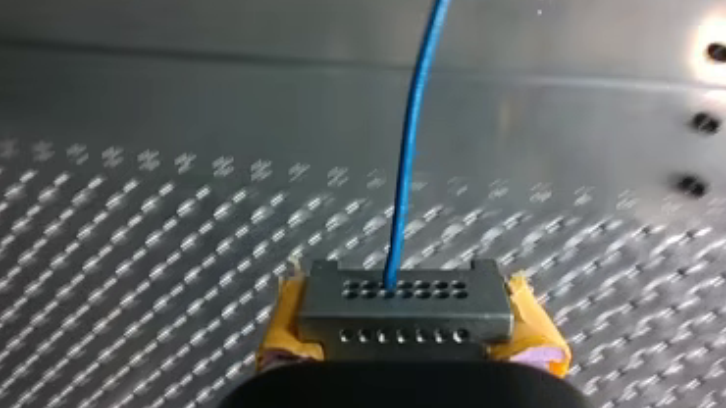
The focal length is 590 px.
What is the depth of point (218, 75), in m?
0.286
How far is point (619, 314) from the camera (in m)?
0.299
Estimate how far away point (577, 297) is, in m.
0.299
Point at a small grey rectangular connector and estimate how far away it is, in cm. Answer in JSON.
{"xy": [434, 320], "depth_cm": 11.3}
